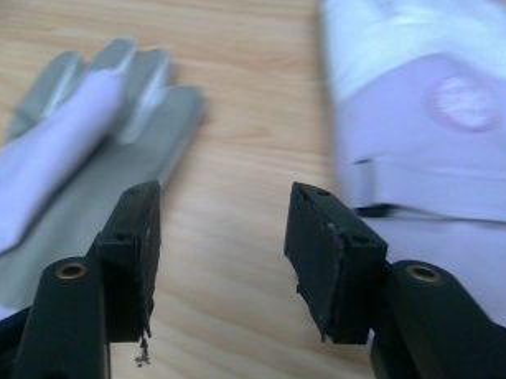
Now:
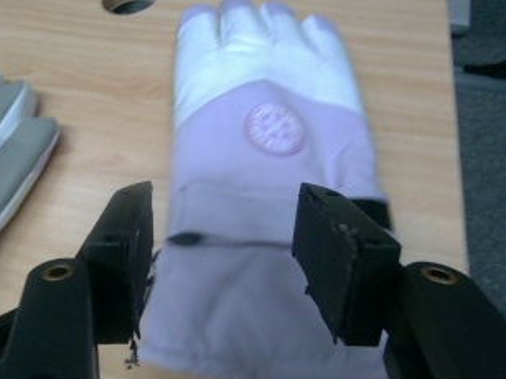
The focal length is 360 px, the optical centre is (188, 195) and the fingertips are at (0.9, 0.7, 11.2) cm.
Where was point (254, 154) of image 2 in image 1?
[441, 130]
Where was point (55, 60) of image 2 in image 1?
[181, 32]
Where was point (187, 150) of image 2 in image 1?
[359, 123]
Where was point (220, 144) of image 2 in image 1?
[401, 117]
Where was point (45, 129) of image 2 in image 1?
[193, 97]
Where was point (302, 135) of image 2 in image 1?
[493, 112]
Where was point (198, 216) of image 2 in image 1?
[392, 189]
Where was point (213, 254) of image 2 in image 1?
[409, 228]
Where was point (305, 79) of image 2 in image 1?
[489, 54]
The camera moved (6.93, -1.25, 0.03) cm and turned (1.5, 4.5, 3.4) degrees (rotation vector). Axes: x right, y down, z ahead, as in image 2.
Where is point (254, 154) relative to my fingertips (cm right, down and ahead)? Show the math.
Same point in image 1: (441, 130)
Lens distortion: small
Without the rotation = (441, 130) rotated by (-1.5, -4.5, -3.4) degrees = (396, 129)
Disparity in x = 396 - 254 = 142 px
Pixels from centre = 396 - 188 = 208 px
Depth = (focal length × move right - pixels from centre × move ahead) / disparity = (360 × 6.93 - 208 × 0.03) / 142 = (2494.8 - 6.24) / 142 = 2488.56 / 142 = 17.5 cm
Right of the camera = (x - centre x) × depth / focal length = (254 - 188) × 17.5 / 360 = 3.2 cm
Down from the camera = (y - centre y) × depth / focal length = (154 - 195) × 17.5 / 360 = -2.0 cm
From the fingertips = (right, down, depth) - fingertips = (3.2, -2.0, 17.5) - (0.9, 0.7, 11.2) = (2.3, -2.7, 6.3) cm
Between the fingers? no
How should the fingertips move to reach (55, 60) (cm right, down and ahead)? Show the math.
Same point in image 1: (181, 32)
Lens distortion: small
Without the rotation = (181, 32) rotated by (-1.5, -4.5, -3.4) degrees = (144, 44)
Disparity in x = 144 - 55 = 89 px
Pixels from centre = 144 - 188 = -44 px
Depth = (focal length × move right - pixels from centre × move ahead) / disparity = (360 × 6.93 - (-44) × 0.03) / 89 = (2494.8 - (-1.32)) / 89 = 2496.12 / 89 = 28.0 cm
Right of the camera ≈ -10.5 cm
Down from the camera ≈ -10.6 cm
From the fingertips = (right, down, depth) - fingertips = (-10.5, -10.6, 28.0) - (0.9, 0.7, 11.2) = (-11.4, -11.3, 16.8) cm
Between the fingers? no
